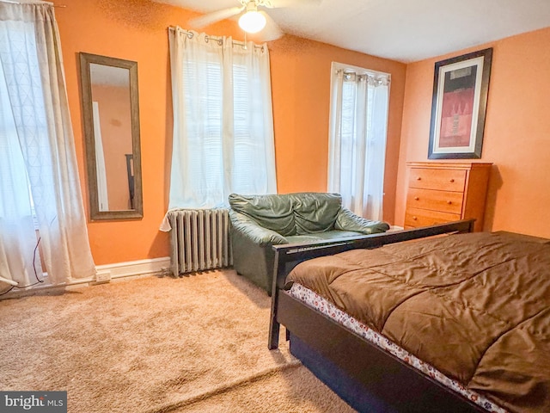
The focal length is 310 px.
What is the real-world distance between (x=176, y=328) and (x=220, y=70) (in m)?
2.50

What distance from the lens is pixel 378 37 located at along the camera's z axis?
364 cm

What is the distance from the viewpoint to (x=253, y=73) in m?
3.37

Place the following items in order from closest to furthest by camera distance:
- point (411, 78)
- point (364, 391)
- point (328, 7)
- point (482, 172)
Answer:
1. point (364, 391)
2. point (328, 7)
3. point (482, 172)
4. point (411, 78)

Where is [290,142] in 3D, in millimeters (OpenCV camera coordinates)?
(187, -794, 3785)

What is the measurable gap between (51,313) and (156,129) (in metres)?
1.82

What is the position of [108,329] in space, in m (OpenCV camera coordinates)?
(-1.16, 0.85, 2.12)

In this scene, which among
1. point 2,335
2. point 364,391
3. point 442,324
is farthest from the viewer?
point 2,335

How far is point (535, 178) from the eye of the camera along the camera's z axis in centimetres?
336

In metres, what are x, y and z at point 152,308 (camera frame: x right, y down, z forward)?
(-0.98, 0.81, 2.44)

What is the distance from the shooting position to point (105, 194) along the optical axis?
2.88 metres

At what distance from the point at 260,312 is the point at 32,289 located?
2030mm

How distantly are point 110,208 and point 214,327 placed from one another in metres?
1.60

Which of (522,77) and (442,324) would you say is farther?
(522,77)

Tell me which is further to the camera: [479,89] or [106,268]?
[479,89]

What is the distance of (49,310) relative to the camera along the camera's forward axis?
2369 mm

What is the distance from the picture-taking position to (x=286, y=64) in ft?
11.9

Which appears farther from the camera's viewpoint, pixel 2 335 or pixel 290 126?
pixel 290 126

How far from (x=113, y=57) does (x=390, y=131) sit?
375cm

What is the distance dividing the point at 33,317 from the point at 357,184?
376 centimetres

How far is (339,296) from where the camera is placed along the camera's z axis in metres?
1.39

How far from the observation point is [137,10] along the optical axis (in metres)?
2.82

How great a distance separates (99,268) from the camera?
2.91 m
